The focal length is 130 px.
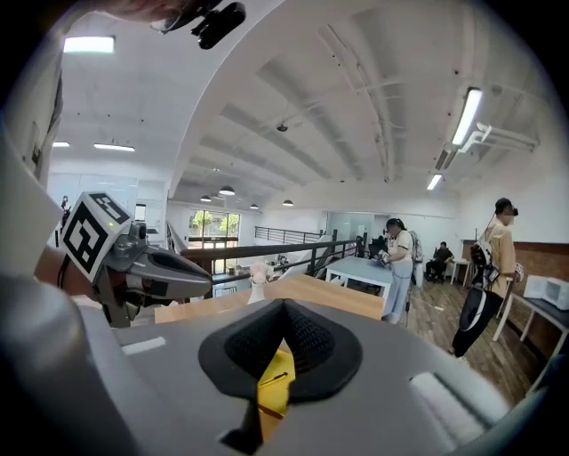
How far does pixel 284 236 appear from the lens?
680.5cm

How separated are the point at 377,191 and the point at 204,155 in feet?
22.60

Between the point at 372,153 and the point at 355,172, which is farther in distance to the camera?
the point at 355,172

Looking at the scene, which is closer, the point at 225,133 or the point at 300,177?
the point at 225,133

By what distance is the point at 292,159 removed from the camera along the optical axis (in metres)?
4.56

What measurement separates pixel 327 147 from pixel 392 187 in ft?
10.62

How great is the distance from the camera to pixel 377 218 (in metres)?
5.42

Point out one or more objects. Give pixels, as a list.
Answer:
- knife [276, 378]
- yellow box [277, 360]

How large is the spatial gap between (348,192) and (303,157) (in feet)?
9.04

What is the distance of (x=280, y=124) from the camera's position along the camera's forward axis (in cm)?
193.4

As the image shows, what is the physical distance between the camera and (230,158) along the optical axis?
14.298 feet

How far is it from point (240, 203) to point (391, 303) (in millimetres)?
6855

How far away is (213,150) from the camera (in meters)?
3.77

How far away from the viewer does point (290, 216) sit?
6.84 meters

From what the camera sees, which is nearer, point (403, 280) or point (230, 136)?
point (403, 280)

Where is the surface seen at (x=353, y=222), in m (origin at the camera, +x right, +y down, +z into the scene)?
(3.408, -0.440, 6.111)

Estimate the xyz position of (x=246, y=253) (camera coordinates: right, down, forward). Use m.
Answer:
(-0.296, 0.179, 1.056)

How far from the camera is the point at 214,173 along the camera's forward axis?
534.9cm
